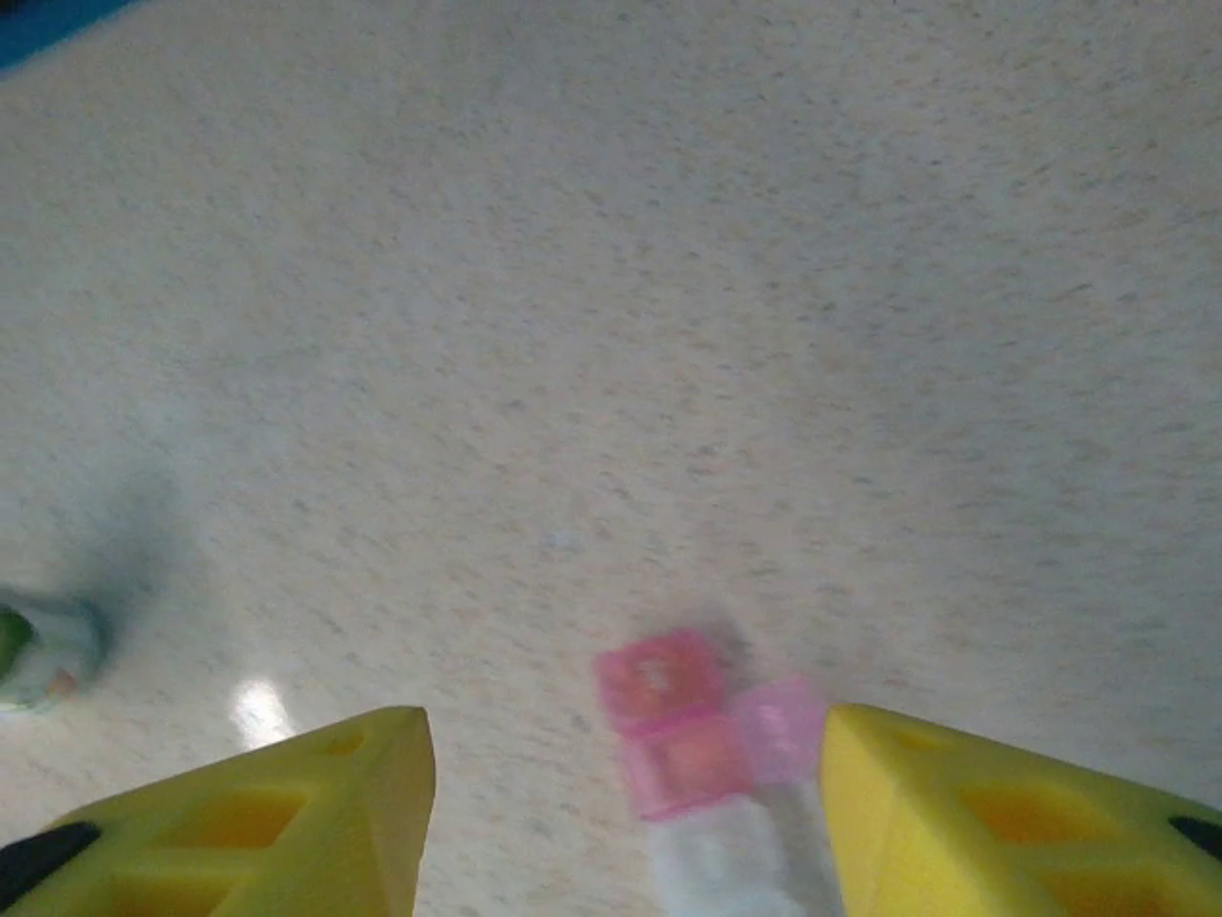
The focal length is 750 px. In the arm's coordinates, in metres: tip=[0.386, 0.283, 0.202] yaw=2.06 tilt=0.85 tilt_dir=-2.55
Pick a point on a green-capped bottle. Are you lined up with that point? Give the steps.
Green-capped bottle: at (29, 656)
Spot straight below the gripper: (683, 760)
Error right in the image ~ -0.243 m
Error up in the image ~ 0.037 m
Image right, in the arm's axes = (cos(yaw), sin(yaw)) = (cos(2.06), sin(2.06)) = (-0.470, 0.883)
Image up, in the arm's axes = (-sin(yaw), cos(yaw)) = (-0.883, -0.470)
Move = error right * image right + error up * image up = -0.243 * (-0.470, 0.883) + 0.037 * (-0.883, -0.470) = (0.082, -0.232) m
Target = tip + move = (0.386, 0.283) + (0.082, -0.232) = (0.468, 0.051) m
Length of the move = sqrt(0.082**2 + (-0.232)**2) = 0.246 m
Lined up (within 0.02 m)? 0.246 >= 0.02, so no
